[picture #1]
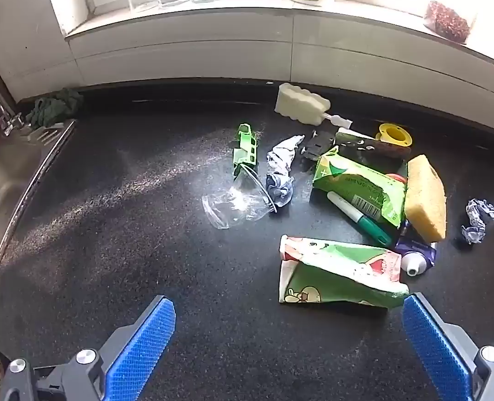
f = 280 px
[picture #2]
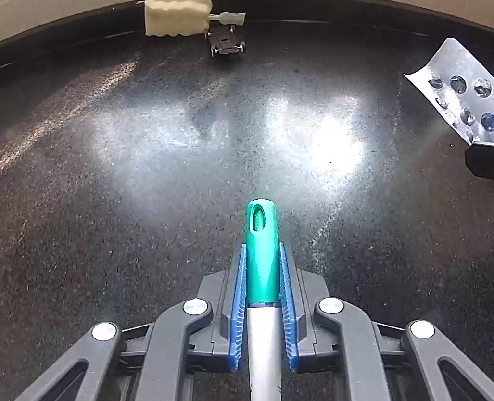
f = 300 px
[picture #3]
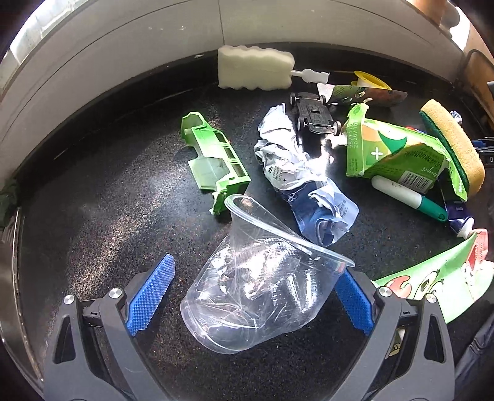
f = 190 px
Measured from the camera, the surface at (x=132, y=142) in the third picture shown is 16.5cm away.
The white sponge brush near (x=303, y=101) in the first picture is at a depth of 39.7cm.
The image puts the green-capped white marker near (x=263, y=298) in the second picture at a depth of 11.0cm.
